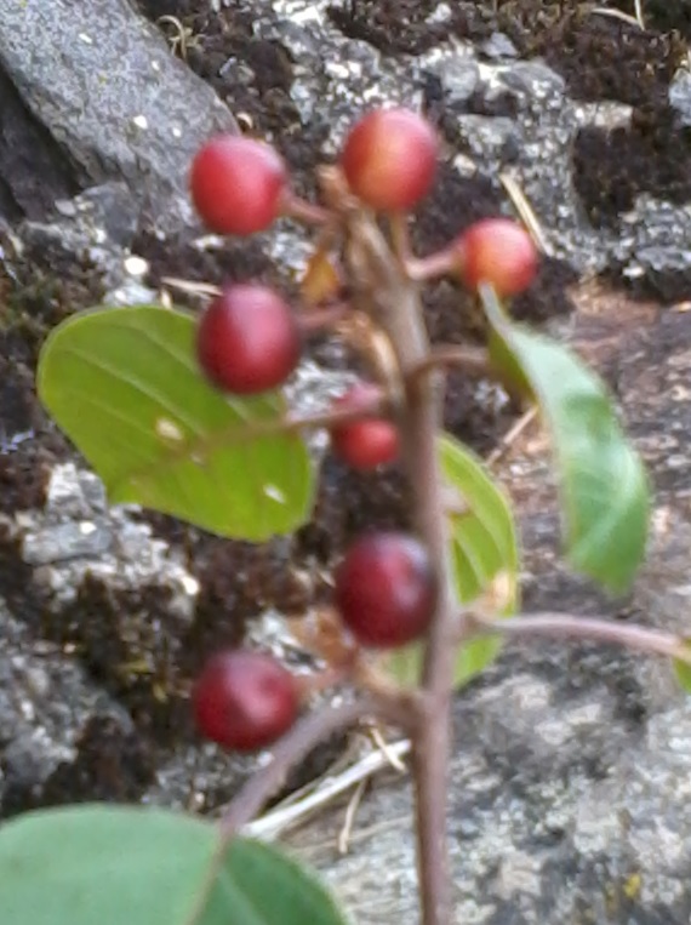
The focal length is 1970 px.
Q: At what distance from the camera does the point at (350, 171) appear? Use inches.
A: Maybe 5.0 in.
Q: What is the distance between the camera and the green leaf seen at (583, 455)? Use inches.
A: Approximately 4.8 in.
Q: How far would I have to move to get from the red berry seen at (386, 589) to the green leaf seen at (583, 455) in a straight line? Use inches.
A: Somewhere around 0.6 in.
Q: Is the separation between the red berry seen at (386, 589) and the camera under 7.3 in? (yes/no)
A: Yes
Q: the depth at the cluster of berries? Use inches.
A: I'd say 5.0 in.
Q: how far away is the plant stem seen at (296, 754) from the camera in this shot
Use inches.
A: It's about 5.4 in away.
